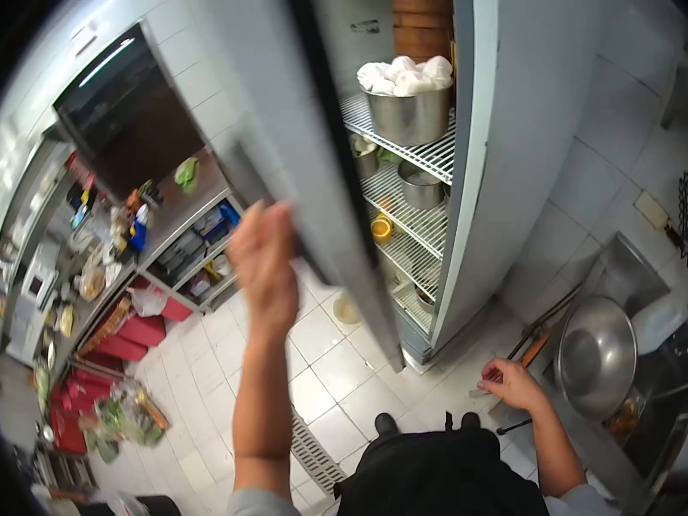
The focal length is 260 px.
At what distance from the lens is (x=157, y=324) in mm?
1764

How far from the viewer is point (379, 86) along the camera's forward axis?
33.6 centimetres

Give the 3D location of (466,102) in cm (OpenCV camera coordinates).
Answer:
(11.3, -15.1, 20.0)

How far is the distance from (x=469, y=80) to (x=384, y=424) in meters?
1.47

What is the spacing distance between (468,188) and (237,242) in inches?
10.22

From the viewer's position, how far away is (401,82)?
0.32m

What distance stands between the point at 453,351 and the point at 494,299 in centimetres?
36.6

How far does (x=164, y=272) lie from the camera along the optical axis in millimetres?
1429

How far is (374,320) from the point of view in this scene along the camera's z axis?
16.12 inches

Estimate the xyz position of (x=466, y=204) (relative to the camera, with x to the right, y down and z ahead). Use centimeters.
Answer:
(15.6, -7.1, 30.7)

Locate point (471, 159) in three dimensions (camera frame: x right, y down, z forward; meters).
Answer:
(0.136, -0.110, 0.250)

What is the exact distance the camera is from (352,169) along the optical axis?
172mm

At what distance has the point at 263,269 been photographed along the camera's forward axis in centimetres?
19.7

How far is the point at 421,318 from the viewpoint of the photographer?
1029 mm

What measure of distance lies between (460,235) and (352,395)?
1.30 m

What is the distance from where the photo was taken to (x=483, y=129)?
207 mm
